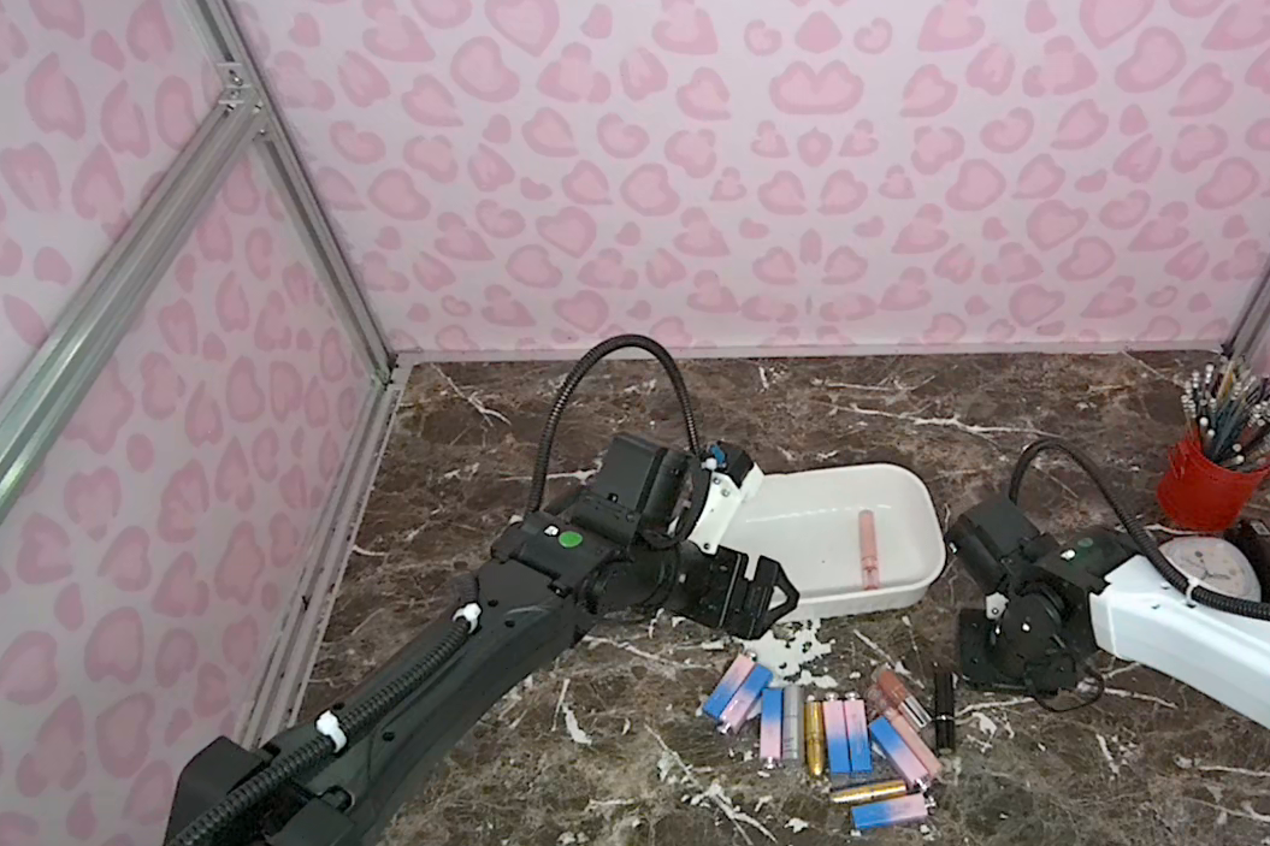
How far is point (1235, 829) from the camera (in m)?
0.84
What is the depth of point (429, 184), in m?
1.07
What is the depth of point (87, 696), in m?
0.75
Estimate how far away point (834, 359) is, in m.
1.24
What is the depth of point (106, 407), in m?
0.79
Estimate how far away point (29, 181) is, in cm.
70.2
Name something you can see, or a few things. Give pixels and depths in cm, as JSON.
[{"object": "pink blue lipstick", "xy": [743, 680], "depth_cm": 92.0}, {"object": "gold lipstick lying flat", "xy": [850, 794], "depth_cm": 85.5}, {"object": "gold glitter lipstick", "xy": [814, 705], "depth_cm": 90.9}, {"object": "pink blue lipstick", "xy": [846, 728], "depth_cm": 88.6}, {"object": "bundle of pencils", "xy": [1252, 413], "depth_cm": 92.4}, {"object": "pink blue lipstick bottom", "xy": [904, 810], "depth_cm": 83.8}]
